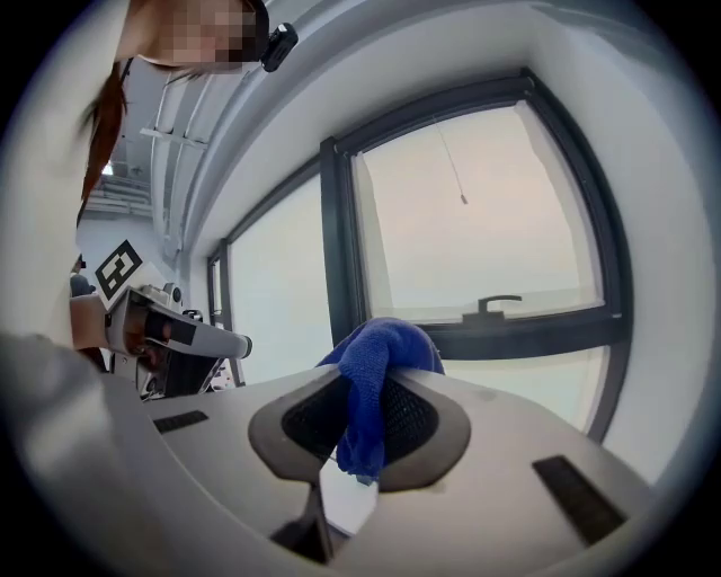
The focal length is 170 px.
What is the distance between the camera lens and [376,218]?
0.645m

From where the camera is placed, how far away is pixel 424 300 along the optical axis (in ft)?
1.820

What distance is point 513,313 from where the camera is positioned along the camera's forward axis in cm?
38.8

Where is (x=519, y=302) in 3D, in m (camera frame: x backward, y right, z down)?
(-0.386, 0.449, 0.053)

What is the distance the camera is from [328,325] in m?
0.759

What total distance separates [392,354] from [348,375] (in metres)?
0.028

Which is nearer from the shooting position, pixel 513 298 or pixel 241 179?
pixel 513 298

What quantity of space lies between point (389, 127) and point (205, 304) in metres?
3.128

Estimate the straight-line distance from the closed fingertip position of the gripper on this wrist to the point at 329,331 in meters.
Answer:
0.689

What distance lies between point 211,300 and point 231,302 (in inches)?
36.07

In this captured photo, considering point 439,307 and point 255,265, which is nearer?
point 439,307

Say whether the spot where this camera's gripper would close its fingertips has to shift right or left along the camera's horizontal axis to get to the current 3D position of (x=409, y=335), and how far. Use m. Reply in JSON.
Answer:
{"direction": "right", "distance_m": 0.035}

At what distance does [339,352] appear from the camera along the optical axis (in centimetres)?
10.4

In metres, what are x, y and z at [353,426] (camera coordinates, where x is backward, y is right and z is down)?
(-0.085, -0.006, 0.086)

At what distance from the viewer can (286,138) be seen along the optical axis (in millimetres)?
590

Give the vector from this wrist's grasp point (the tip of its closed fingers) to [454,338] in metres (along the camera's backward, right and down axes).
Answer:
(-0.324, 0.261, 0.100)

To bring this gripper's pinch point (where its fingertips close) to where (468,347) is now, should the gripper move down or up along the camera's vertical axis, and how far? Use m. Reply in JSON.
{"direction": "down", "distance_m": 0.124}

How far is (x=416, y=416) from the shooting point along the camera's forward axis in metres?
0.064

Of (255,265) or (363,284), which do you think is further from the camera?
(255,265)

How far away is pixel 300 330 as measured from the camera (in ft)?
2.928

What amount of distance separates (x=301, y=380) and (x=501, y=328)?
0.497m

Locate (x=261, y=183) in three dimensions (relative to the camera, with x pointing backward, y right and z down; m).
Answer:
(-0.867, -0.626, -0.622)

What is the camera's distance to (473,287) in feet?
1.533

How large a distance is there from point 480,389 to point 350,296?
56.1cm

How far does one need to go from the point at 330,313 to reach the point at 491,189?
0.701 meters

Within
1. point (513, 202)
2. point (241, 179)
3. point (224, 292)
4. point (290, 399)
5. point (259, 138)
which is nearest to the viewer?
point (290, 399)

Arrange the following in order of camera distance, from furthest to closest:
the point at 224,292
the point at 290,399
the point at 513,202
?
the point at 224,292
the point at 513,202
the point at 290,399
